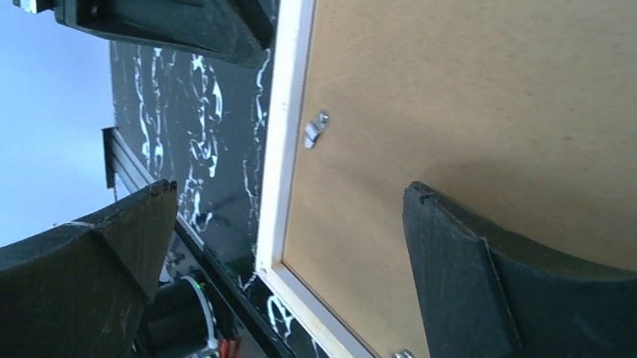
Compute the depth of the small metal clip located at [314, 127] in camera coordinates. Give it in mm. Reply in plain English. It's 197 mm away.
Horizontal alignment with the small metal clip located at [314, 127] requires moving which way, left or right? Reply in plain English. I'd say right.
